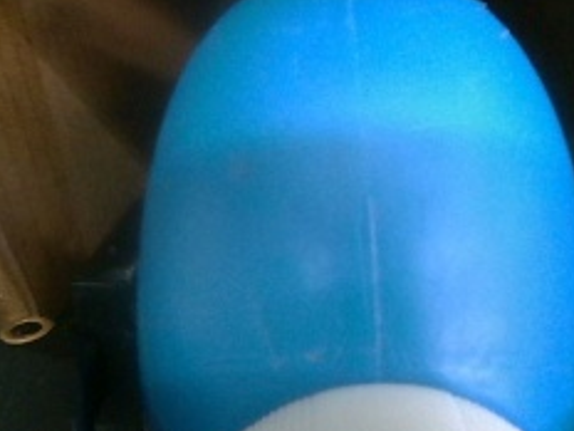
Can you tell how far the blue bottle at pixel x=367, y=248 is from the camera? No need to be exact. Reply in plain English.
Its depth is about 65 millimetres.

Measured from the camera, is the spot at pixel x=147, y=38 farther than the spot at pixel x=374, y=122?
Yes

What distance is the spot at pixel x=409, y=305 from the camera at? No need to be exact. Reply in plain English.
Roughly 64 millimetres from the viewpoint.

